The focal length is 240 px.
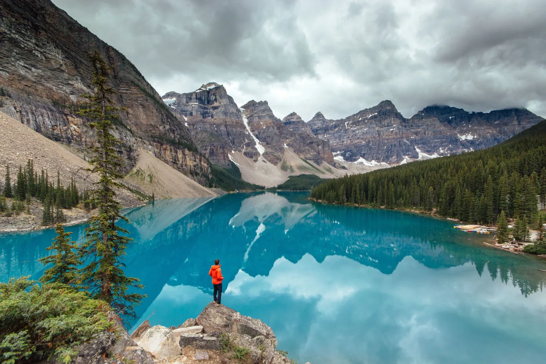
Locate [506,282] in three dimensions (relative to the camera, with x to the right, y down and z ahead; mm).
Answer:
(19373, 8341, 20078)

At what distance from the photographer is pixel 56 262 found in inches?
394

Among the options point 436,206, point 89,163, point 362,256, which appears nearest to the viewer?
point 89,163

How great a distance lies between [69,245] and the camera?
34.0 ft

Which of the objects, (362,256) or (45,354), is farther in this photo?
(362,256)

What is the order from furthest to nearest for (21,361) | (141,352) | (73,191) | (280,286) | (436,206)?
1. (436,206)
2. (73,191)
3. (280,286)
4. (141,352)
5. (21,361)

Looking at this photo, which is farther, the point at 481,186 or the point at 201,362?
the point at 481,186

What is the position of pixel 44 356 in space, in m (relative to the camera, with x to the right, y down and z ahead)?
(-4.62, 3.53, 4.88)

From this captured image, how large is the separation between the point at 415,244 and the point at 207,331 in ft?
114

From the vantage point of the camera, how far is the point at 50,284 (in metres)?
7.38

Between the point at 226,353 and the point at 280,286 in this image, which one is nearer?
the point at 226,353

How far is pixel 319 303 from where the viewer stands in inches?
675

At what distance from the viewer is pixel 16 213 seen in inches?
1438

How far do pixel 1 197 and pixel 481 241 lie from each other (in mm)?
70699

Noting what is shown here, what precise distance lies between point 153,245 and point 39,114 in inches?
2884

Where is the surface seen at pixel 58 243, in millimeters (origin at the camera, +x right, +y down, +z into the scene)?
(-8934, 2559, 10078)

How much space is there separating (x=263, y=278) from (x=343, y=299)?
7945 mm

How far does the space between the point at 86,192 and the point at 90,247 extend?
2.60 meters

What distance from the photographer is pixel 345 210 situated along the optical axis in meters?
74.7

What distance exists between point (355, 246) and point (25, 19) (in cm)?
12091

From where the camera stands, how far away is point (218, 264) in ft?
35.8

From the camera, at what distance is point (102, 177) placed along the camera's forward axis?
11.3 m

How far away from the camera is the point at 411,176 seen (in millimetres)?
79500
